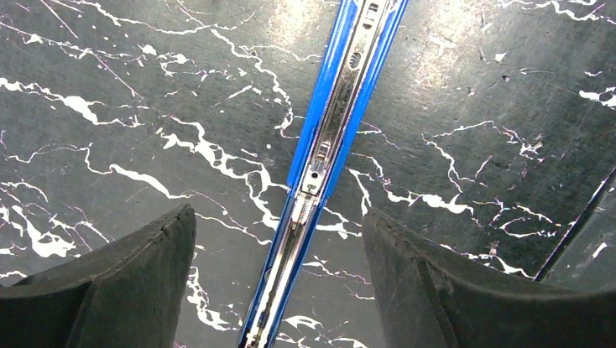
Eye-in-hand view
Between pixel (127, 109) and pixel (96, 343), the greater distance from the camera belongs to pixel (127, 109).
Between pixel (498, 50) and pixel (80, 320), the greater distance from the camera belongs to pixel (498, 50).
Between pixel (431, 93) and pixel (378, 14), the greater distance from the camera belongs to pixel (431, 93).
The camera sees pixel (474, 126) at a depth of 23 cm.
Going straight from pixel (96, 343) to pixel (498, 50) covers 24 cm.
